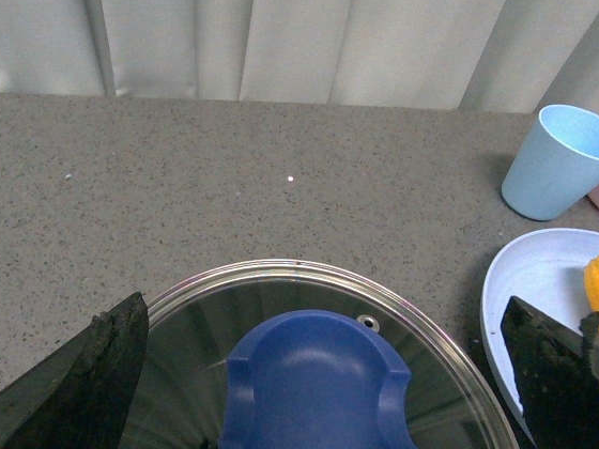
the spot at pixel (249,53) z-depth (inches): 16.2
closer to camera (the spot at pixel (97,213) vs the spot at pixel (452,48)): spot at pixel (97,213)
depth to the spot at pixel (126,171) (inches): 14.0
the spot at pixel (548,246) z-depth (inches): 13.8
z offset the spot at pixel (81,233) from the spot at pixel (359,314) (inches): 4.3
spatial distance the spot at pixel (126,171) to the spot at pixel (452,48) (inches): 13.9
